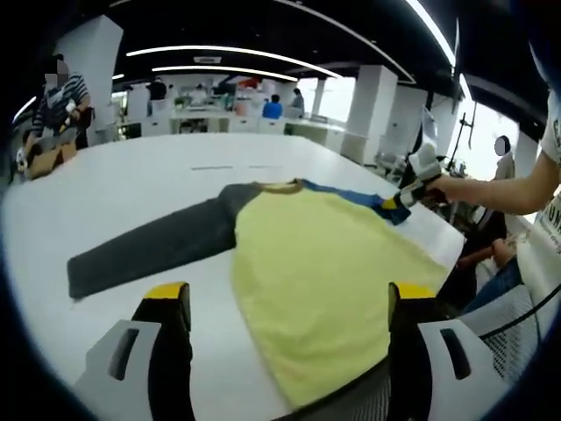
* **measured distance pixel (339,140) to pixel (166,260) (meters):** 3.387
* **point-to-point distance pixel (278,197)–pixel (280,358) (meters):** 0.322
* **farthest of pixel (278,197) and pixel (339,140):** pixel (339,140)
* **camera depth of pixel (166,260) (meters):** 0.209
* **pixel (389,156) or pixel (280,358) farther away:** pixel (389,156)
* **pixel (162,177) depth beyond pixel (425,169) (meters):** 0.101
* **Euclidean distance pixel (162,177) to pixel (425,169) (meters):** 0.636
